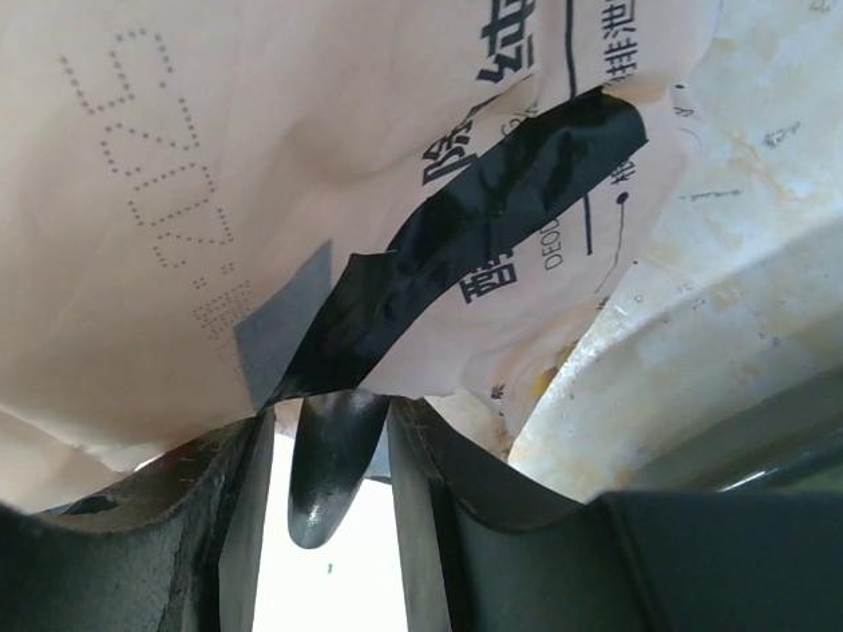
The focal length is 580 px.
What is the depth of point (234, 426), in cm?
11.1
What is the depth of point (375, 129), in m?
0.092
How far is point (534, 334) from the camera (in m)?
0.127
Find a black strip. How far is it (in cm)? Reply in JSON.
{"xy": [568, 146], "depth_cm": 10.3}
